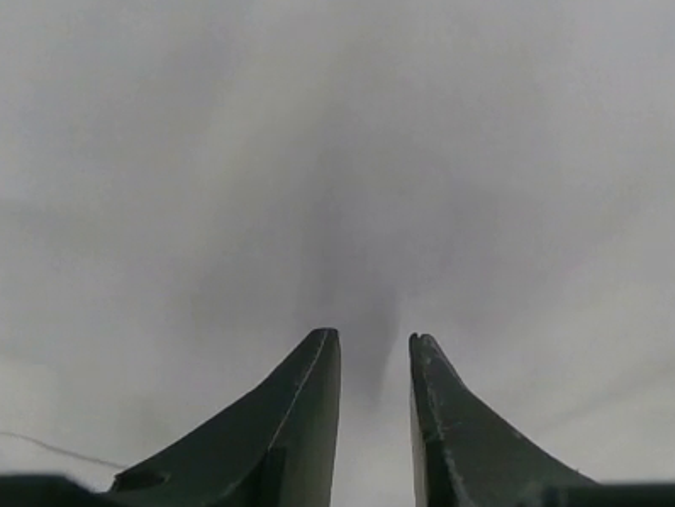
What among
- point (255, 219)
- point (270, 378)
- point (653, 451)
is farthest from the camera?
point (653, 451)

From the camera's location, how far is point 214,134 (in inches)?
5.87

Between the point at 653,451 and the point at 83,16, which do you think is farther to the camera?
the point at 653,451

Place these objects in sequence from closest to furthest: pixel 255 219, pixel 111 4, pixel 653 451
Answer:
pixel 111 4
pixel 255 219
pixel 653 451

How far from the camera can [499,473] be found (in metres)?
0.072

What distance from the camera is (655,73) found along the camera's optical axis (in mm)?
141

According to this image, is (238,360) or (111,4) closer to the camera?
(111,4)

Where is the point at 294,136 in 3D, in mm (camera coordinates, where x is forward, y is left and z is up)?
(149, 9, 26)

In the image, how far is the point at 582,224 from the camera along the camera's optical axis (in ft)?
0.517

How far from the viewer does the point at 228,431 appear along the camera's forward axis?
0.091 metres

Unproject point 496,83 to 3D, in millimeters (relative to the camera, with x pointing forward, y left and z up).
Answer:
(143, -35, 38)

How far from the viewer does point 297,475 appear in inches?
3.07

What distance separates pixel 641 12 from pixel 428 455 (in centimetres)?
10.9

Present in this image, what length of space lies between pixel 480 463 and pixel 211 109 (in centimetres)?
10.0

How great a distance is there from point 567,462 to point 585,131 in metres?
0.101

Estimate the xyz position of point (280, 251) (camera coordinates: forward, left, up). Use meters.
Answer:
(0.161, 0.013, 0.000)

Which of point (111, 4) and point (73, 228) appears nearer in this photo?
point (111, 4)

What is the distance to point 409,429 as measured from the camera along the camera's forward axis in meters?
0.185

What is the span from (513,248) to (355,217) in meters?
0.040

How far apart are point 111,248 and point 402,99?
77 mm

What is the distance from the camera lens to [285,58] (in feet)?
0.464

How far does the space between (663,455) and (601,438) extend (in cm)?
2.2

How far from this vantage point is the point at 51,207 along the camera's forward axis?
157 millimetres
